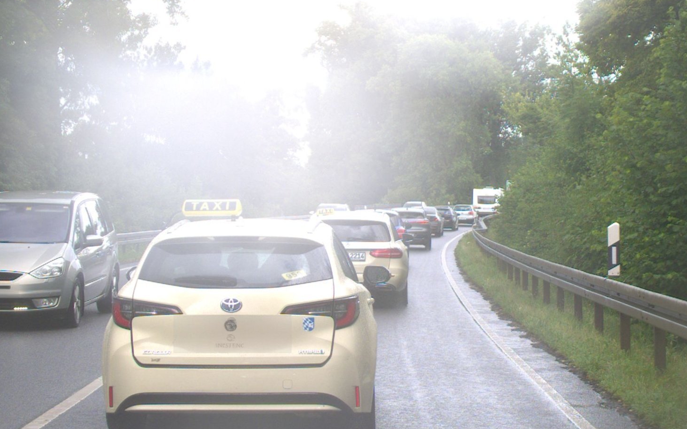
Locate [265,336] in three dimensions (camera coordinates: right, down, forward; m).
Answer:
(-0.46, 0.72, 9.50)

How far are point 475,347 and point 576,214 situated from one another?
12.3m

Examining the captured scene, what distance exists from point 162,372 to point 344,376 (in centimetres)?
107

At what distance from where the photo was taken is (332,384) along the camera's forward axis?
9.48m

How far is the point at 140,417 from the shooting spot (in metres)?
9.48

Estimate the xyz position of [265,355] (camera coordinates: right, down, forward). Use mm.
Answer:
(-464, 829, 9532)

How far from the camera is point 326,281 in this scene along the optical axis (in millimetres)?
11493

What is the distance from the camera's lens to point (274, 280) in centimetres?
990

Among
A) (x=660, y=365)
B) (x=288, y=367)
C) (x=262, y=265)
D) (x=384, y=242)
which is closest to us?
(x=288, y=367)

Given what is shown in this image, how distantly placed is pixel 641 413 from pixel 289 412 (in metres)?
3.64

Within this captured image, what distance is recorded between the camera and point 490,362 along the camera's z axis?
15.9 m

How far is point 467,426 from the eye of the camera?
37.4ft

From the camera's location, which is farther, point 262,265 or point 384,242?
point 384,242

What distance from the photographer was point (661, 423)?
11157mm

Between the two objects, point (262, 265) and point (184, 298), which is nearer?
point (184, 298)

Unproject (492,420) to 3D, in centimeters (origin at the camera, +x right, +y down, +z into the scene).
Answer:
(106, 146, 1148)

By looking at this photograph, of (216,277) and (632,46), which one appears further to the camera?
(632,46)

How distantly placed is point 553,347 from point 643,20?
12321mm

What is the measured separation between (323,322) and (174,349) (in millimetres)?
893

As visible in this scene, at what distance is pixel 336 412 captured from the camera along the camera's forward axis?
9.77 meters

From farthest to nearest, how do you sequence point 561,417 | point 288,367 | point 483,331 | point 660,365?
point 483,331 > point 660,365 > point 561,417 > point 288,367

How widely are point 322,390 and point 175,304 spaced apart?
3.30 feet

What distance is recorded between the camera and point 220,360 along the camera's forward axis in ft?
31.1
